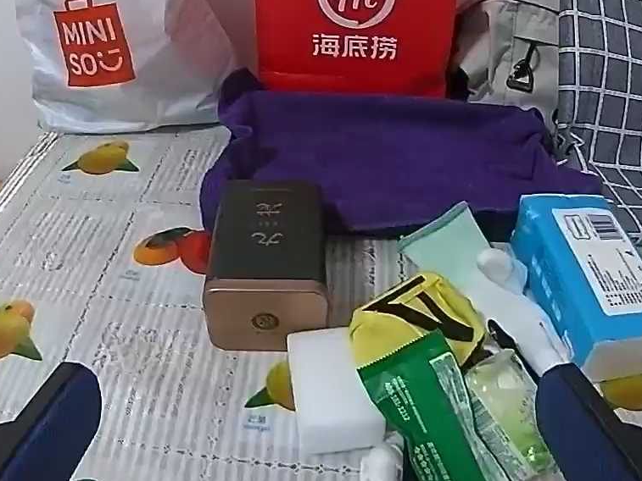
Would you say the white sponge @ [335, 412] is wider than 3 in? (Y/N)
N
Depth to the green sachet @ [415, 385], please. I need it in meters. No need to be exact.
~0.28 m
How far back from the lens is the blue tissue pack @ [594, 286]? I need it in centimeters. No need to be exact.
~34 cm
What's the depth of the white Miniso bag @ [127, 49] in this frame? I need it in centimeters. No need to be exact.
~49 cm
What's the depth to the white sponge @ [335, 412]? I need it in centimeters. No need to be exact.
~28 cm
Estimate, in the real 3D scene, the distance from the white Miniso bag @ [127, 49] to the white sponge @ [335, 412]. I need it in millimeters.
~404 mm
